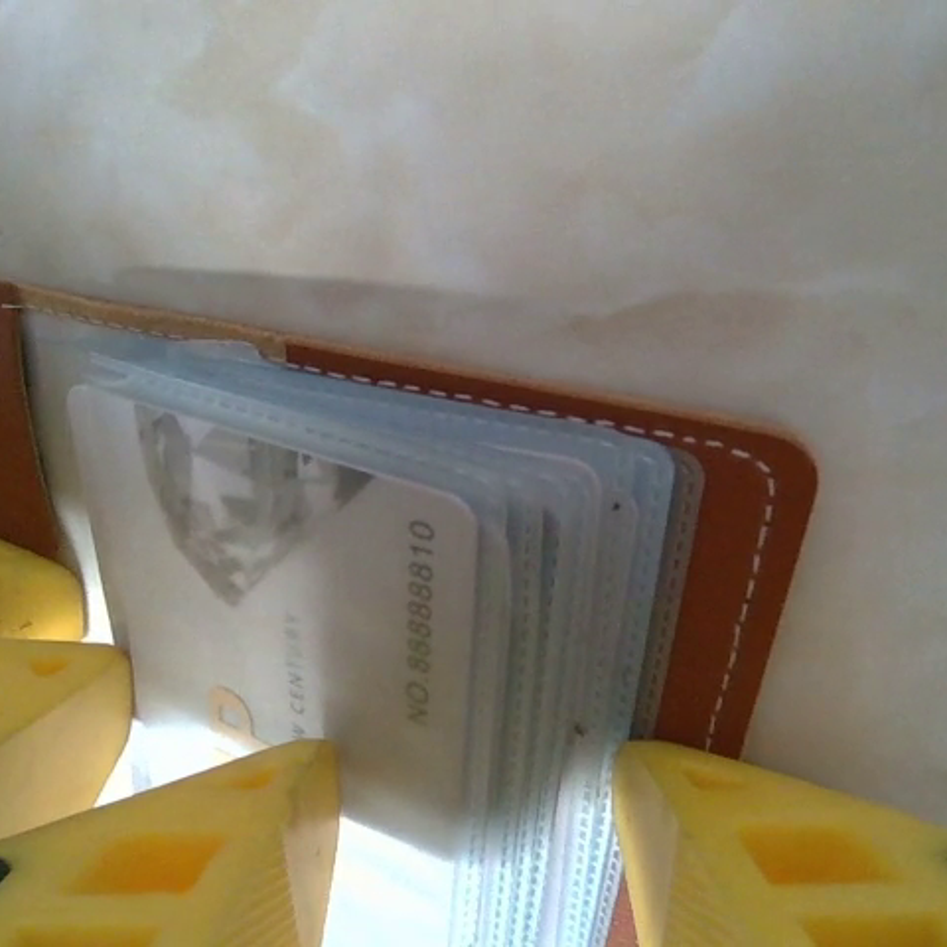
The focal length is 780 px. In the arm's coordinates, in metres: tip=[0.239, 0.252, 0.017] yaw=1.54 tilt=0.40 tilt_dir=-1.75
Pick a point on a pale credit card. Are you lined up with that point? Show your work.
Pale credit card: pixel (342, 594)
Spot straight below the gripper: (482, 775)
Error right in the picture: about -0.013 m
Error up in the picture: about 0.026 m
Picture right, in the arm's axes = (cos(yaw), sin(yaw)) = (cos(1.54), sin(1.54)) = (0.031, 1.000)
Picture up, in the arm's axes = (-sin(yaw), cos(yaw)) = (-1.000, 0.031)
Move = error right * picture right + error up * picture up = -0.013 * (0.031, 1.000) + 0.026 * (-1.000, 0.031) = (-0.026, -0.012) m
Goal = tip + move = (0.239, 0.252) + (-0.026, -0.012) = (0.213, 0.240) m
Distance to move = sqrt((-0.026)^2 + (-0.012)^2) = 0.029 m
Lined up (within 0.02 m)? 0.029 >= 0.02, so no
